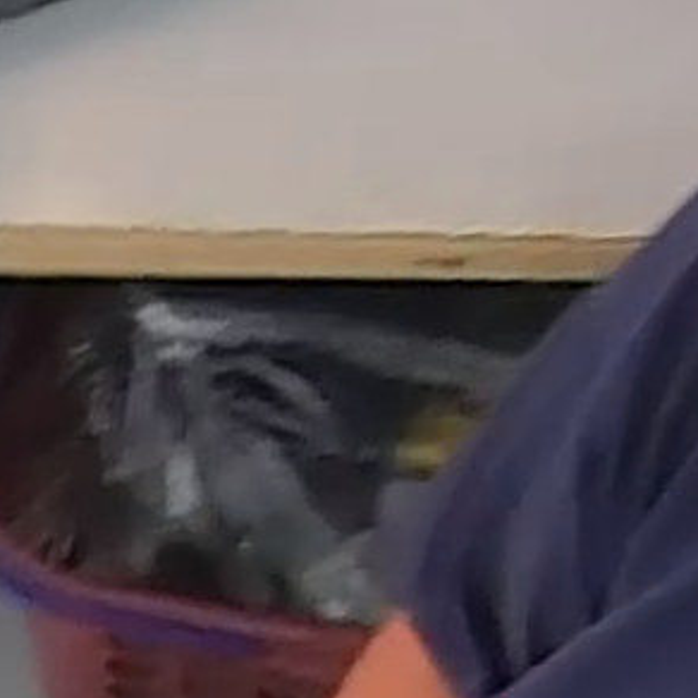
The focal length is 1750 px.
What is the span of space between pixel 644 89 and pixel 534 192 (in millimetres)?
61

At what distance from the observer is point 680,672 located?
0.30 m

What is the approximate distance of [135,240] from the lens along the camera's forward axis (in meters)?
0.58

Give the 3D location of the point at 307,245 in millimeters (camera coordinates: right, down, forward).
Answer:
(-14, -35, 593)

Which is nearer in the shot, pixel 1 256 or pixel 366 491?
pixel 1 256

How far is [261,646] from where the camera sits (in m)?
0.86

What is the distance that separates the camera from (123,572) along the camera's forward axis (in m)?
0.94

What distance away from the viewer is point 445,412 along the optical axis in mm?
902

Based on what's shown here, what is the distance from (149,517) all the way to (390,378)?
14.4 cm

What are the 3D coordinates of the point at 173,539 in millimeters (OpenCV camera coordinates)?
(-92, 99, 916)

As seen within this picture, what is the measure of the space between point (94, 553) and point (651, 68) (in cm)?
40.2

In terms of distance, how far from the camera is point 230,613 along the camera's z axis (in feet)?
2.76

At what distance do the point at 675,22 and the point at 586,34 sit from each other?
37 mm

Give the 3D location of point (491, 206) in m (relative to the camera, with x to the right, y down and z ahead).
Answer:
(0.057, -0.057, 0.699)

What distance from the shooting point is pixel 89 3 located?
2.140 ft

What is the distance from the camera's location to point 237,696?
93.3 cm

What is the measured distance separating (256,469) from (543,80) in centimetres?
27.9

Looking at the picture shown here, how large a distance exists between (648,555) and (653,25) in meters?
0.44

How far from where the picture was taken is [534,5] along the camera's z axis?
702mm
